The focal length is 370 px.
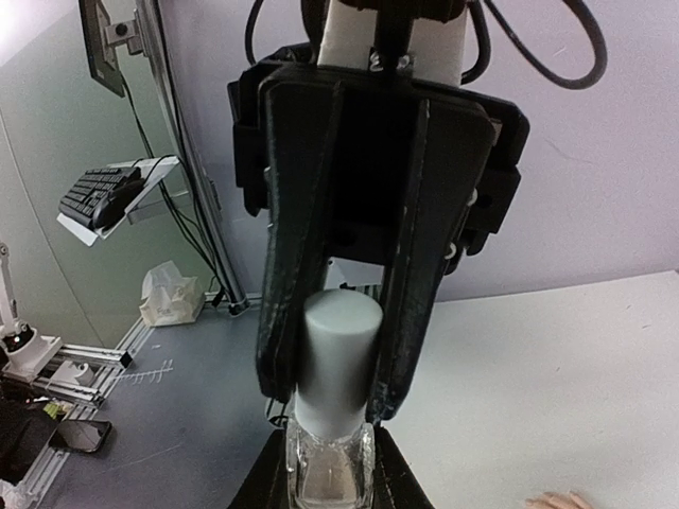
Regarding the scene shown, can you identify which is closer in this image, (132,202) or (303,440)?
(303,440)

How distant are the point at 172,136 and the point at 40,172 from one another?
0.791 metres

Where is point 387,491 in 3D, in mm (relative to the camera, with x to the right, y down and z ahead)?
(11, 48, 64)

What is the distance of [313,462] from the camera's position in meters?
0.070

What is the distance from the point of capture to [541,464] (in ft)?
1.167

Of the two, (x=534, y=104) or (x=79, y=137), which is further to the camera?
(x=79, y=137)

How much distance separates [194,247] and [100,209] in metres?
0.317

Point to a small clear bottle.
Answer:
(329, 467)

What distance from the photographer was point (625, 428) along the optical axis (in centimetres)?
34.9

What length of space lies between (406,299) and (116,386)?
0.752 meters

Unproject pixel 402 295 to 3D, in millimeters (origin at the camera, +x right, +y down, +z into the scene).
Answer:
(16, 9, 83)

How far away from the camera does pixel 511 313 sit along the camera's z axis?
62.4 cm

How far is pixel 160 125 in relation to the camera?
670 mm

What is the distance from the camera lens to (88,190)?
0.632 meters

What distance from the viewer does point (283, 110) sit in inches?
3.73

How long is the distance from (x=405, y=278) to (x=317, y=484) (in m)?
0.051

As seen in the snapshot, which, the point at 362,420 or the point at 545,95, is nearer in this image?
the point at 362,420

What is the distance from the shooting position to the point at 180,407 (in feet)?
1.833
